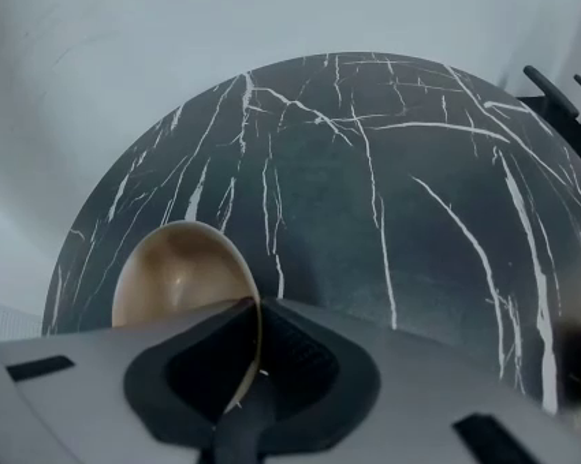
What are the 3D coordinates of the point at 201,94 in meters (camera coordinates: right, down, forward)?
(-0.167, -0.263, 0.315)

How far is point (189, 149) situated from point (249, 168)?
110 mm

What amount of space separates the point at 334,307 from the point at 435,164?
17.3 cm

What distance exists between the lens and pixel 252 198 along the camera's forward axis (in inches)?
7.96

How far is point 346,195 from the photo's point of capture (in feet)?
0.620

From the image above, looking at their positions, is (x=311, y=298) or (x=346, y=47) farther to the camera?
(x=346, y=47)

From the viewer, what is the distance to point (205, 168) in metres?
0.229

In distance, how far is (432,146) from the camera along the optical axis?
0.197 meters

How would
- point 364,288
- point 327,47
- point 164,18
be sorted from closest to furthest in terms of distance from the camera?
point 364,288, point 164,18, point 327,47

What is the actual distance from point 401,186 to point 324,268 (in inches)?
4.20

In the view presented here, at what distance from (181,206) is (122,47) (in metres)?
0.328

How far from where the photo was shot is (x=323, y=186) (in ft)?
0.646

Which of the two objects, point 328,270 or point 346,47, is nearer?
point 328,270

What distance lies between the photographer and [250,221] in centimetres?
19.2

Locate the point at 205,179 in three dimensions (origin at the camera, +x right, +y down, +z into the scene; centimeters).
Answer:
(-9.9, -6.1, 22.2)

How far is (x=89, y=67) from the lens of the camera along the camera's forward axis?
0.185 metres

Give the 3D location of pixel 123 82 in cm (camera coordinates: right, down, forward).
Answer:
(-30.4, -26.9, 23.9)

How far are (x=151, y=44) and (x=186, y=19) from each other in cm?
7.8

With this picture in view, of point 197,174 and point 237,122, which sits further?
point 237,122

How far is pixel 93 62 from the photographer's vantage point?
182 mm

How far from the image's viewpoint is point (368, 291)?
0.511 ft

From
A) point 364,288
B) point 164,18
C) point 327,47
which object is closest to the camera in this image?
point 364,288

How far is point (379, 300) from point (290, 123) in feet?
0.721
